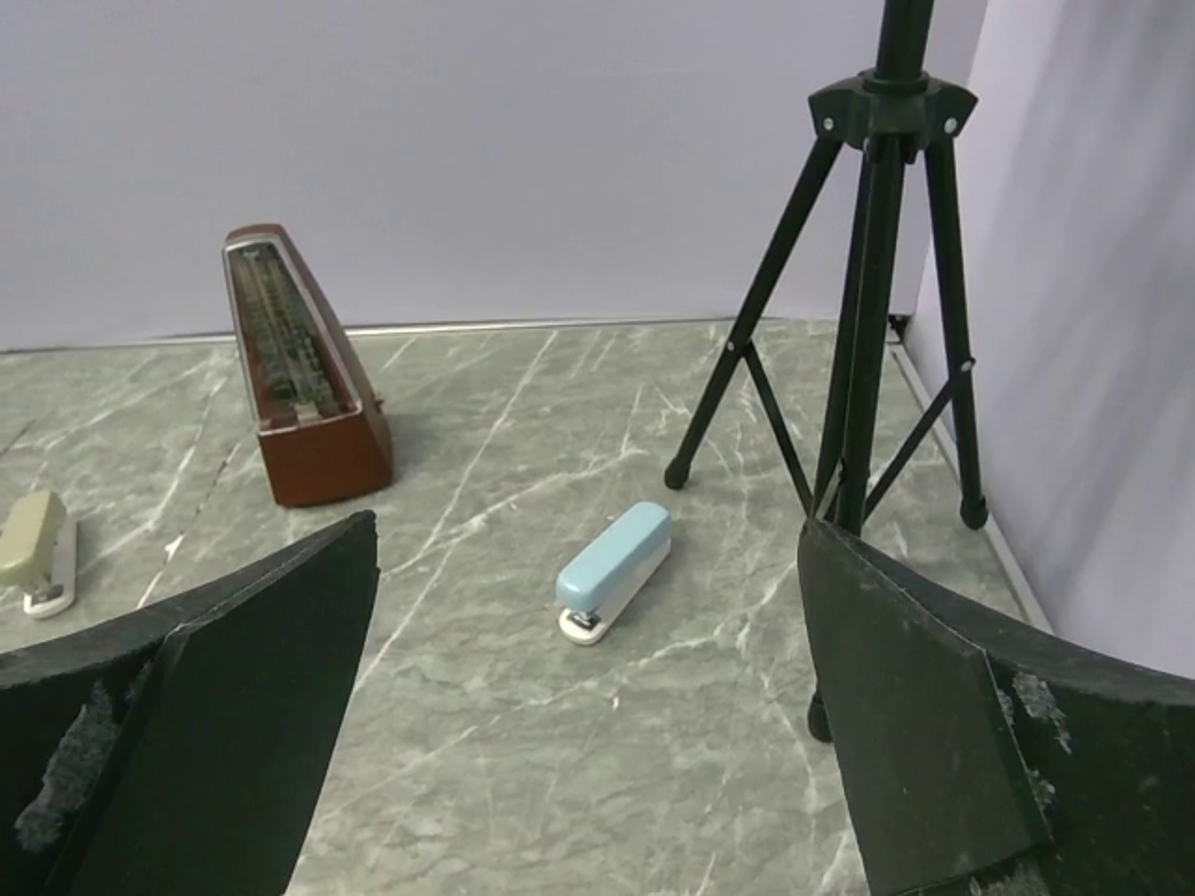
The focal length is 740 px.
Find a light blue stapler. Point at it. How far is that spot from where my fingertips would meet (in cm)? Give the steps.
Where the fingertips would meet: pixel (584, 536), depth ≈ 14.9 cm
Light blue stapler: pixel (618, 570), depth ≈ 46.2 cm
Ahead = object depth - fingertip depth = 46.2 - 14.9 = 31.3 cm
Right of the fingertips ≈ 1.0 cm
Down from the fingertips ≈ 6.0 cm
Straight-line distance = √(ahead² + right² + down²) = √(31.3² + 1.0² + 6.0²) = 31.9 cm
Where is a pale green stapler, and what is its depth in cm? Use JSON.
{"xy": [38, 549], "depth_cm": 50.1}
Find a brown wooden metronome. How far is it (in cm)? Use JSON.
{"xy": [299, 370], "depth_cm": 54.1}
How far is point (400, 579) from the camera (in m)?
0.522
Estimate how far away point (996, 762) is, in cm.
7.3
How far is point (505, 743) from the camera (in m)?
0.423
